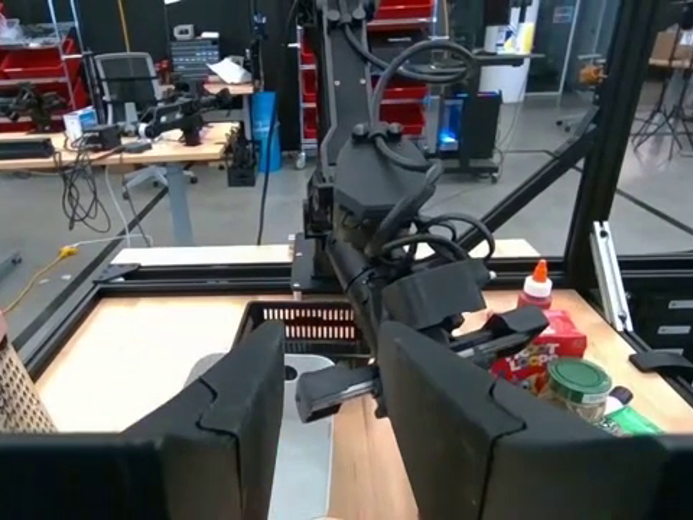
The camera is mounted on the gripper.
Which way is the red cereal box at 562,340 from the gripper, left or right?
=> right
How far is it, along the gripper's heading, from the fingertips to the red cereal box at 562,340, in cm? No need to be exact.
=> about 23 centimetres
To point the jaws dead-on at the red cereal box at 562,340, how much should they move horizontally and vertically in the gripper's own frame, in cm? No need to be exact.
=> right by 20 centimetres / down by 13 centimetres
